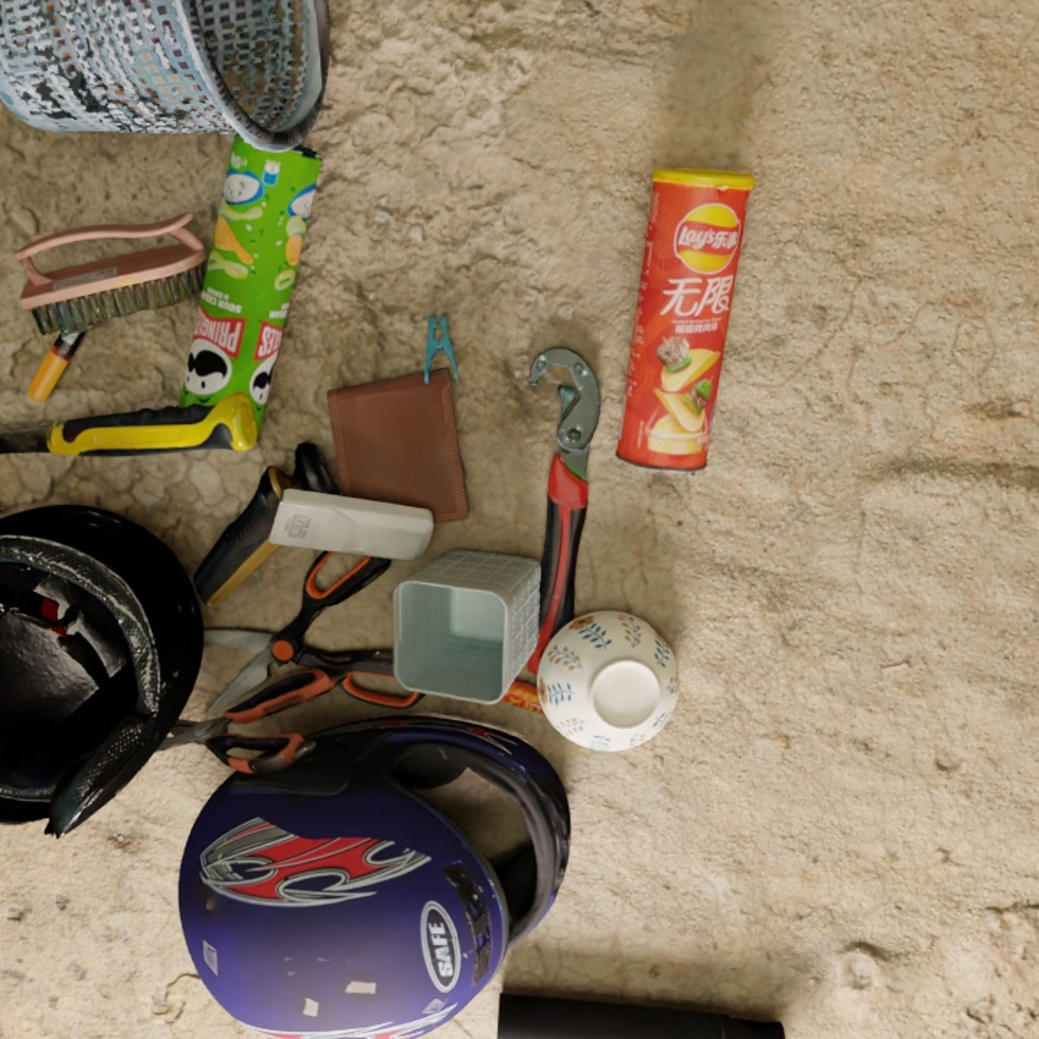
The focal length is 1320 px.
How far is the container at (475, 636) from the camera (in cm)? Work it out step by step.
Opposite edges: (467, 550), (467, 701)
Actual size across the line of sight ~ 11.8 cm
Size in pixels = 701 - 550 = 151 px
Depth = focal length * actual size / size in pixels = 1320 * 11.8 / 151 = 103.2 cm
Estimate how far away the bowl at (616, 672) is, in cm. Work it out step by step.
Opposite edges: (536, 680), (678, 680)
Actual size across the line of sight ~ 11.2 cm
Size in pixels = 678 - 536 = 142 px
Depth = focal length * actual size / size in pixels = 1320 * 11.2 / 142 = 104.1 cm
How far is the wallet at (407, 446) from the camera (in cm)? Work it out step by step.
Opposite edges: (417, 374), (437, 523)
Actual size across the line of sight ~ 12.0 cm
Size in pixels = sqrt((437 - 417)**2 + (523 - 374)**2) = 150 px
Depth = focal length * actual size / size in pixels = 1320 * 12.0 / 150 = 105.6 cm
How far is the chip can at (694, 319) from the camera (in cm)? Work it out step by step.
Opposite edges: (705, 170), (665, 468)
Actual size across the line of sight ~ 22.0 cm
Size in pixels = sqrt((705 - 665)**2 + (468 - 170)**2) = 301 px
Depth = focal length * actual size / size in pixels = 1320 * 22.0 / 301 = 96.5 cm
